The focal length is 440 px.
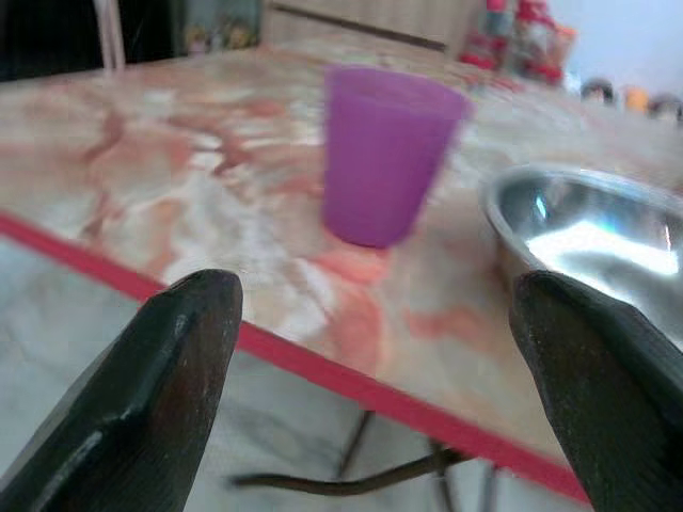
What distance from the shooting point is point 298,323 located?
0.187m

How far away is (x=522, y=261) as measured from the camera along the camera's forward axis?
188 mm

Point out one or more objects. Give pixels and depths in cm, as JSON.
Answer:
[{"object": "cup", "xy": [387, 154], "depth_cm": 20.6}]

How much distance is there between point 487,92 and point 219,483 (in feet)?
2.756

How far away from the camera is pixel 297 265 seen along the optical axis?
22.1 cm

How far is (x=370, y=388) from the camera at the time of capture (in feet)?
0.568

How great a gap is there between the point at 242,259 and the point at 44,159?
154 mm

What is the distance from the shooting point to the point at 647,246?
25.9 centimetres

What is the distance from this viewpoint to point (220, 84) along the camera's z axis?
1.477 ft

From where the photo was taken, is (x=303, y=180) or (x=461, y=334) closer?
(x=461, y=334)

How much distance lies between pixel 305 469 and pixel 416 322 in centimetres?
78.3

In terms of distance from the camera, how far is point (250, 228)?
0.784ft

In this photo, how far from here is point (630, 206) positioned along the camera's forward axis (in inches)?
10.26

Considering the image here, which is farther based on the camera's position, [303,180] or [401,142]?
[303,180]

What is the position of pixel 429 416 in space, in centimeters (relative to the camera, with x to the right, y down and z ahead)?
(3.2, 6.2, 16.9)

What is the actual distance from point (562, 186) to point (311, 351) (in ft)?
0.607

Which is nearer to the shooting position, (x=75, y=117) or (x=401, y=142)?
(x=401, y=142)

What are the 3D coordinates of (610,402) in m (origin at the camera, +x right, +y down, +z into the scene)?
(0.041, 0.022, 0.066)
